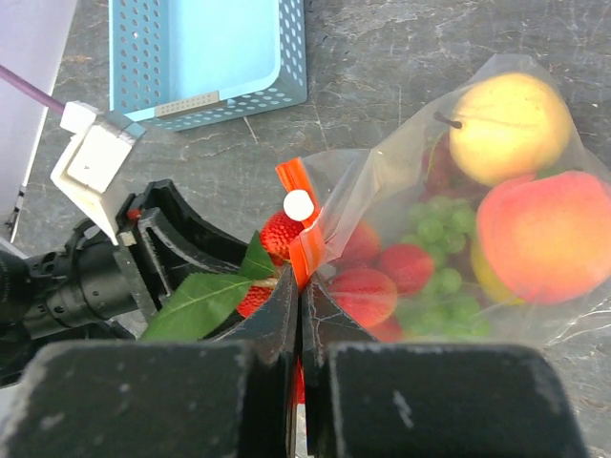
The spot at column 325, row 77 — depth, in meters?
0.390 meters.
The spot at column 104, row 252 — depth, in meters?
0.246 meters.
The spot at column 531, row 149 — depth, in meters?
0.300 meters.
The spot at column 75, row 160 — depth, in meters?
0.210 meters.
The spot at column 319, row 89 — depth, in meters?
0.393 meters.
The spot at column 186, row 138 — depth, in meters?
0.464 meters.
